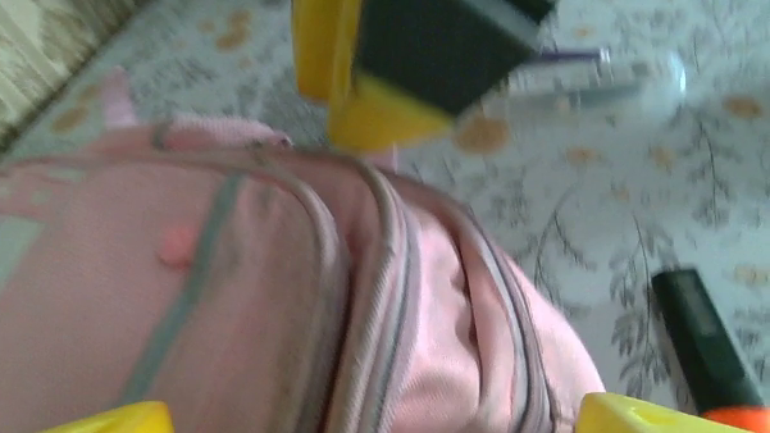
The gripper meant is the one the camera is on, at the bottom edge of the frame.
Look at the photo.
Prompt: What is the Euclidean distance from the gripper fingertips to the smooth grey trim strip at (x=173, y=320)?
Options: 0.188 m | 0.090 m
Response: 0.090 m

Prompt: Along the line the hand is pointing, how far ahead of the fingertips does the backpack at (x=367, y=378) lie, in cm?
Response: 2.2 cm.

